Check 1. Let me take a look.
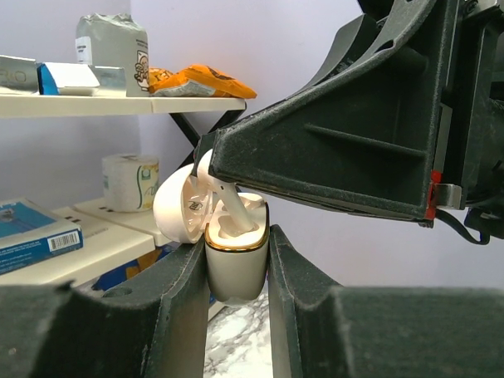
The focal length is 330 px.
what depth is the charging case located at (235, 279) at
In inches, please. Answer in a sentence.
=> It's 4.4 inches away.
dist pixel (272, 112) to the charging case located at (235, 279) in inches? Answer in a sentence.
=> My estimate is 2.3 inches.
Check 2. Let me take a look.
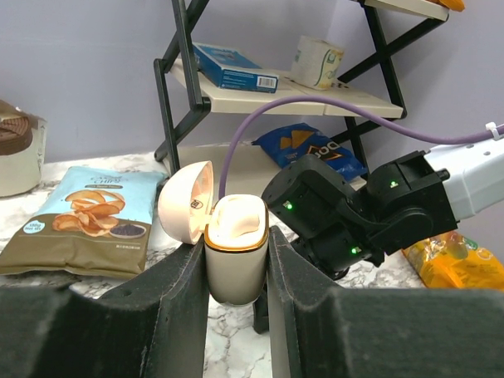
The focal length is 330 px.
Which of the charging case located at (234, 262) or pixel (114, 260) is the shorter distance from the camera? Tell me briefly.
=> The charging case located at (234, 262), I think.
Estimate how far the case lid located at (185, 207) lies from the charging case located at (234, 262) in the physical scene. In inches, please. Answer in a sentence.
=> It comes to 1.0 inches.
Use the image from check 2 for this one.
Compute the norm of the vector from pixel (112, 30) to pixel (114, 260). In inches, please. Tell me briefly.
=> Best guess: 17.3 inches.
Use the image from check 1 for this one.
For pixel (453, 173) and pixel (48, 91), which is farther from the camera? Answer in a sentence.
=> The more distant is pixel (48, 91).
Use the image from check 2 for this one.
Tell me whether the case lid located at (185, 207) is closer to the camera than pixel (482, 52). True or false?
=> True
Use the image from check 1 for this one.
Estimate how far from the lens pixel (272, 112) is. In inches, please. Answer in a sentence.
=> It's about 4.4 inches away.
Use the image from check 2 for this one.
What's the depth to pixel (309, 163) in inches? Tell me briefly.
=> 12.2 inches, roughly.
